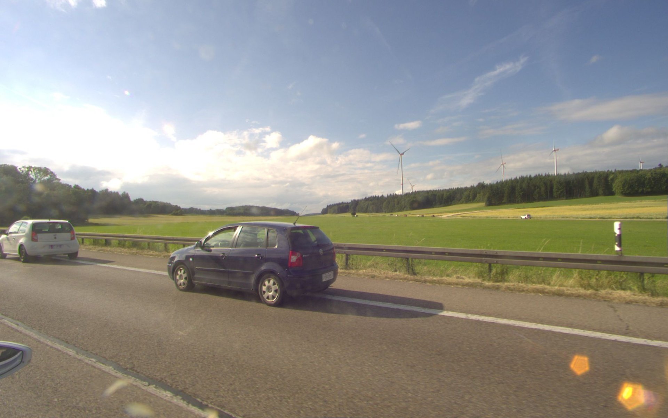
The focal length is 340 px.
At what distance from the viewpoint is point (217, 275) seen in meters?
6.59

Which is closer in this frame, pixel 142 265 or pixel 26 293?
pixel 26 293

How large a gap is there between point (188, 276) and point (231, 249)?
4.30 ft

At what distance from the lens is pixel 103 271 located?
982cm

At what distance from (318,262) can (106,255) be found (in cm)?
1187

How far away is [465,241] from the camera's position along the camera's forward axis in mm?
43789

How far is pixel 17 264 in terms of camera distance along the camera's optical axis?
11.0 m

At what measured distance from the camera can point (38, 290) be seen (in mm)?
7032

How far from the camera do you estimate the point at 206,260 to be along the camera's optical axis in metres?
6.73

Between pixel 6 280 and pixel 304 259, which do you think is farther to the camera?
pixel 6 280

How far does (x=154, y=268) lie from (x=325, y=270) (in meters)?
6.95

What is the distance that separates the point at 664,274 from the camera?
6.28 meters

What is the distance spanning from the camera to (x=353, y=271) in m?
9.34

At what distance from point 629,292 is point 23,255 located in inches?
690

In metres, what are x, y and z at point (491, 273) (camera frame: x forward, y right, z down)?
(7.91, 3.64, 1.30)

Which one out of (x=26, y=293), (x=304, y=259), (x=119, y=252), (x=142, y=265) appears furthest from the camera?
(x=119, y=252)

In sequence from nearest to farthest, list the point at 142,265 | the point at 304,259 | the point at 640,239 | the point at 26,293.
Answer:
the point at 304,259 < the point at 26,293 < the point at 142,265 < the point at 640,239

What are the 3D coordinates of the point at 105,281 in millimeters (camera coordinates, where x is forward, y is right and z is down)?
(8245, -5536, 1525)

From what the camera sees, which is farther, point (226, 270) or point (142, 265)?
point (142, 265)

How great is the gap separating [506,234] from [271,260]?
190 feet

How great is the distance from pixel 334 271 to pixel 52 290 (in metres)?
5.91

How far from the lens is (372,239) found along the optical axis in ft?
172

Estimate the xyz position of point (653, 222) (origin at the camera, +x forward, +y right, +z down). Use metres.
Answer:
(76.84, 71.70, 1.45)
